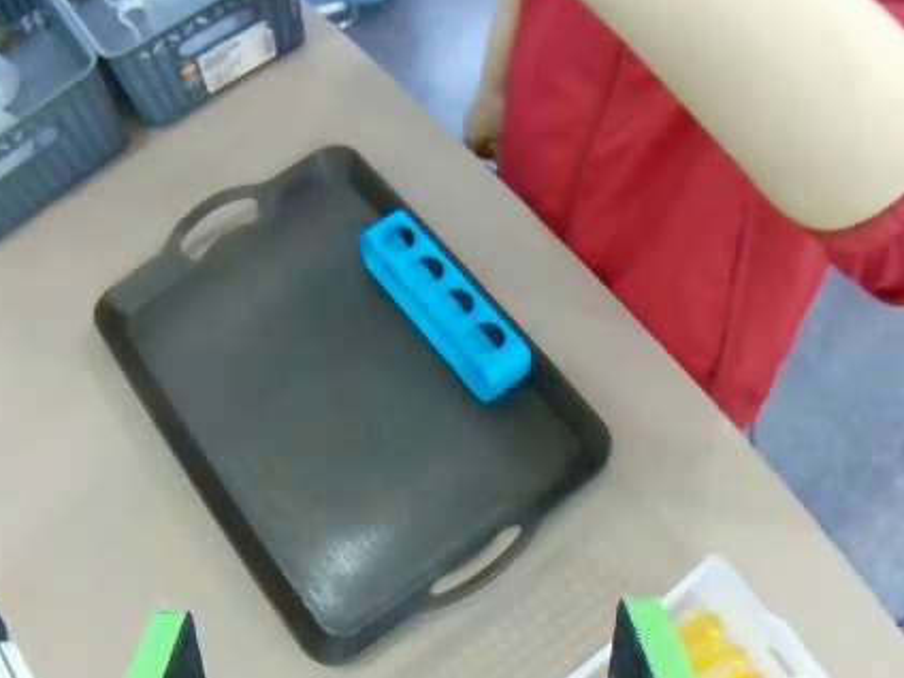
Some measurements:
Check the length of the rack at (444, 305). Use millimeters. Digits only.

177

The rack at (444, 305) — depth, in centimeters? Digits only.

59.7

